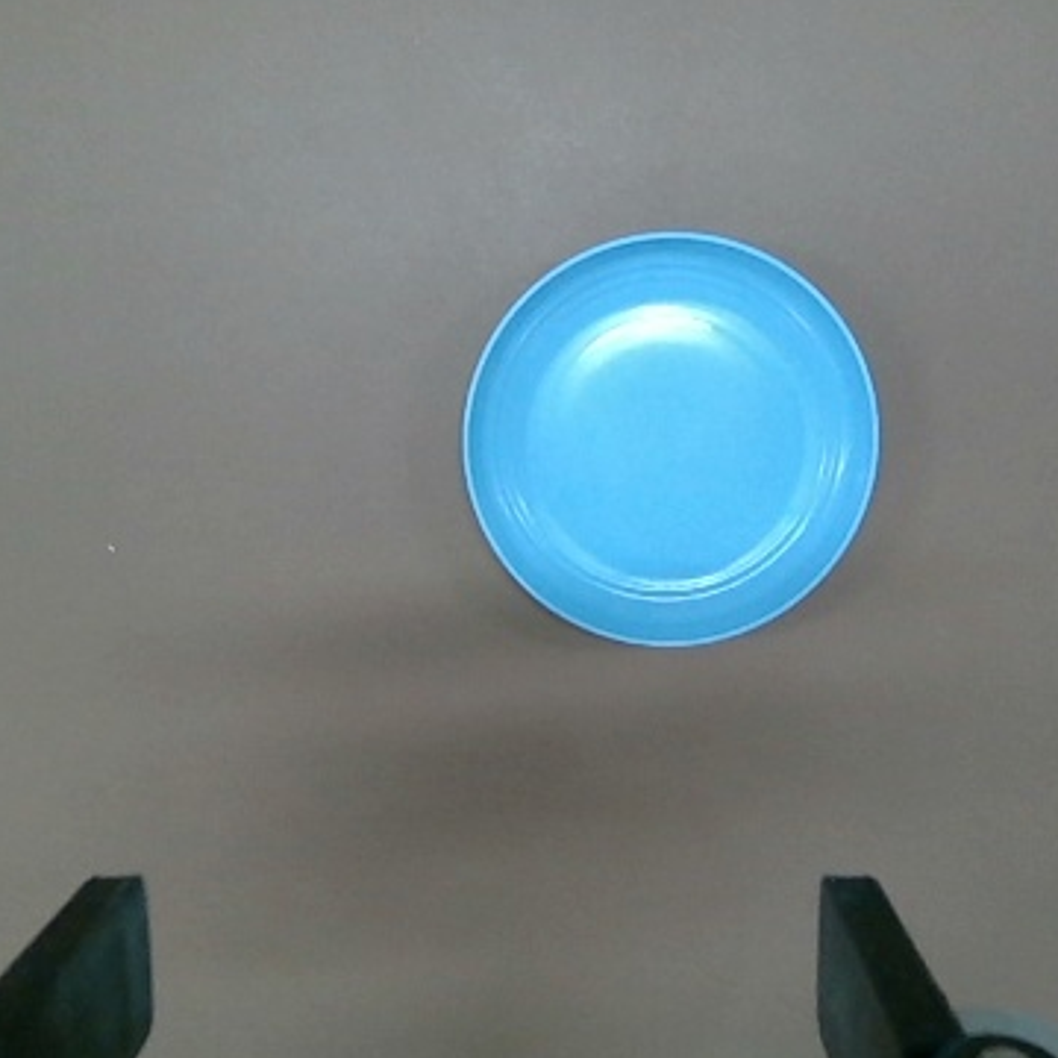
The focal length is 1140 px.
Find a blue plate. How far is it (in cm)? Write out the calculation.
Position in the image: (671, 412)
Edges: (465, 439), (877, 439)
Size in the image = 877 - 465 = 412 px
Real size ≈ 19.6 cm
Distance = focal length · real size / size in the image = 1140 · 19.6 / 412 = 54.2 cm
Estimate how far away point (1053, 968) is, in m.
0.600
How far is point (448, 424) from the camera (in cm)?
56.3
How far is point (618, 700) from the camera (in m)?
0.580
